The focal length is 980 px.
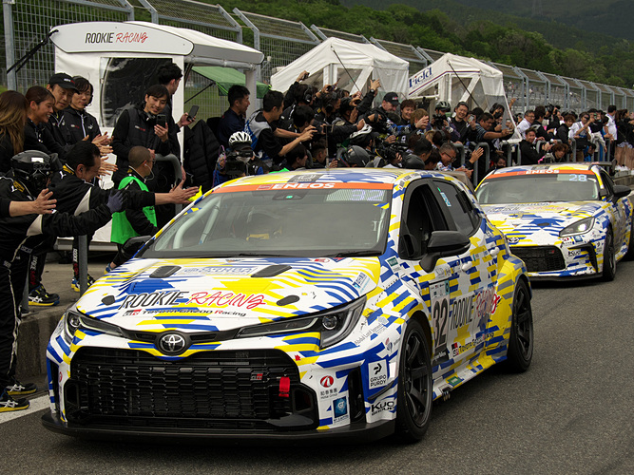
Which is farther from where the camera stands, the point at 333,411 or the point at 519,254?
the point at 519,254

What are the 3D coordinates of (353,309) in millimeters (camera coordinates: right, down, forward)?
(185, 367, 5009)

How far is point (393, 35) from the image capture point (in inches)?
2692

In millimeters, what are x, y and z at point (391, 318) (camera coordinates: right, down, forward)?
(389, 427, 5150)

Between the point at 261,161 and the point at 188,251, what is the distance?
494cm

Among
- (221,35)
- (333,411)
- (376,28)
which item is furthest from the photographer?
(376,28)

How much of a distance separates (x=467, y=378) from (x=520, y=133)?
16.9 m

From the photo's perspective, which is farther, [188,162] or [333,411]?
[188,162]

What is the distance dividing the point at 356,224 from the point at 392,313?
3.15 feet

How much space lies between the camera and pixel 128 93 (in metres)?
11.7

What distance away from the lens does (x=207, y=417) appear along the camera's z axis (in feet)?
15.8

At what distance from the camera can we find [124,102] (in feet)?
38.7

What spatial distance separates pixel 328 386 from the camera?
4795 mm

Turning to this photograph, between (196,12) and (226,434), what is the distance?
1190cm

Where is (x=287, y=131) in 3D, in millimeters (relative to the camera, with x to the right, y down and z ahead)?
(-341, -1227, 11323)

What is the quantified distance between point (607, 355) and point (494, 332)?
4.65 feet

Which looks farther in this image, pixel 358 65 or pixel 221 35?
pixel 358 65

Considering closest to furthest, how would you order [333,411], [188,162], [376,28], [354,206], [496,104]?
[333,411] < [354,206] < [188,162] < [496,104] < [376,28]

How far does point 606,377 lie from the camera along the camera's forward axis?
7075 mm

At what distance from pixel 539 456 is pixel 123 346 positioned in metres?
2.24

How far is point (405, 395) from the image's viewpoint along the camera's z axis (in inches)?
206

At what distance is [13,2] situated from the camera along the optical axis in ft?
37.9

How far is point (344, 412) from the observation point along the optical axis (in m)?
4.88
